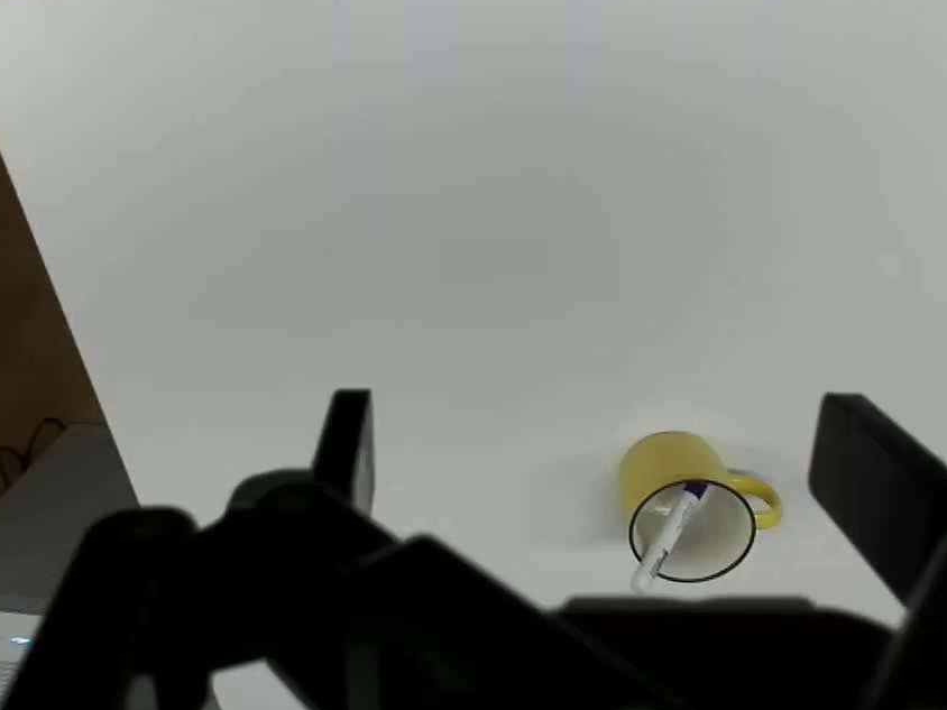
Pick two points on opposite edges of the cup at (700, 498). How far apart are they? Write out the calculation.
True span: about 11.3 cm
Edges: (691, 434), (713, 578)
Span in pixels = sqrt((713 - 691)^2 + (578 - 434)^2) = 146 px
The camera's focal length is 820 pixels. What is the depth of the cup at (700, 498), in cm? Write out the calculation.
Distance from the camera = focal length * true span / span in pixels = 820 * 11.3 / 146 = 63.5 cm
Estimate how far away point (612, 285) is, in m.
0.645
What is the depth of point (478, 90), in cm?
59.2
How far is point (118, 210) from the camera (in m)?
0.636
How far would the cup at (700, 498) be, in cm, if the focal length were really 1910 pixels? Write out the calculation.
Distance from the camera = focal length * true span / span in pixels = 1910 * 11.3 / 146 = 147.8 cm
